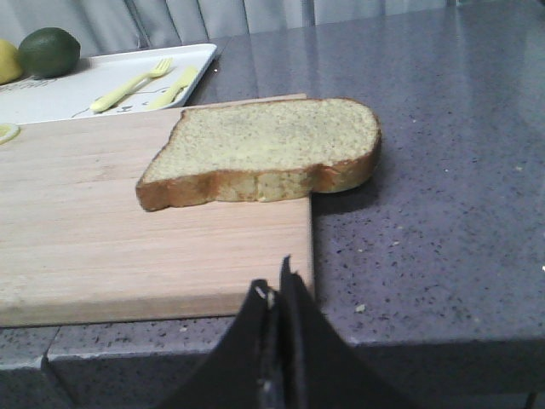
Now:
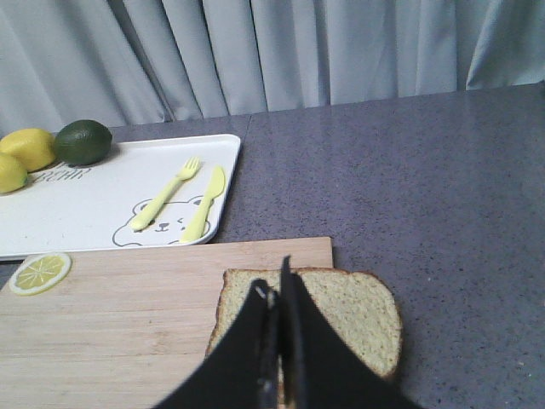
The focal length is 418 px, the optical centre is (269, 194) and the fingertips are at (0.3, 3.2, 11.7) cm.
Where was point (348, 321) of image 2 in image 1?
[318, 128]
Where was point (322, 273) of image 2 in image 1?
[292, 103]
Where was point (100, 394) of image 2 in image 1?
[30, 211]
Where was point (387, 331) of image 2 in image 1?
[362, 132]
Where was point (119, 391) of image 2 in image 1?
[51, 208]
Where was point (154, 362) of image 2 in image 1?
[95, 186]
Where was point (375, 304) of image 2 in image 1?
[350, 116]
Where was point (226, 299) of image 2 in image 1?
[182, 127]
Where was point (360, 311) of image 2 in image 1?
[332, 121]
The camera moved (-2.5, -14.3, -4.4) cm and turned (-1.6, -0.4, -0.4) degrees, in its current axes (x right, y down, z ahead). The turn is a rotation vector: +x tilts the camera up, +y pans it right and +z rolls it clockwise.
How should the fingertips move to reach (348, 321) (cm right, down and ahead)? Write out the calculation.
Same point in image 1: (318, 128)
Lens distortion: small
Without the rotation = (318, 128) rotated by (1.6, 0.4, 0.4) degrees = (322, 116)
Shift in y = 116 - 321 = -205 px
Pixels from centre = 116 - 194 = -78 px
Depth = (focal length × move down - pixels from centre × move ahead) / shift = (418 × (-14.3) - (-78) × (-4.4)) / (-205) = (-5977.4 - 343.2) / (-205) = -6320.6 / (-205) = 30.8 cm
Right of the camera = (x - centre x) × depth / focal length = (348 - 269) × 30.8 / 418 = 5.8 cm
Down from the camera = (y - centre y) × depth / focal length = (321 - 194) × 30.8 / 418 = 9.4 cm
Offset = (right, down, depth) - fingertips = (5.8, 9.4, 30.8) - (0.3, 3.2, 11.7) = (5.5, 6.2, 19.1) cm
Would the fingertips close on that exact spot? no
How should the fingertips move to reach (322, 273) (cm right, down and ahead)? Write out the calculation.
Same point in image 1: (292, 103)
Lens distortion: small
Without the rotation = (292, 103) rotated by (1.6, 0.4, 0.4) degrees = (296, 91)
Shift in y = 91 - 273 = -182 px
Pixels from centre = 91 - 194 = -103 px
Depth = (focal length × move down - pixels from centre × move ahead) / shift = (418 × (-14.3) - (-103) × (-4.4)) / (-182) = (-5977.4 - 453.2) / (-182) = -6430.6 / (-182) = 35.3 cm
Right of the camera = (x - centre x) × depth / focal length = (322 - 269) × 35.3 / 418 = 4.5 cm
Down from the camera = (y - centre y) × depth / focal length = (273 - 194) × 35.3 / 418 = 6.7 cm
Offset = (right, down, depth) - fingertips = (4.5, 6.7, 35.3) - (0.3, 3.2, 11.7) = (4.2, 3.5, 23.6) cm
Would the fingertips close on that exact spot? no
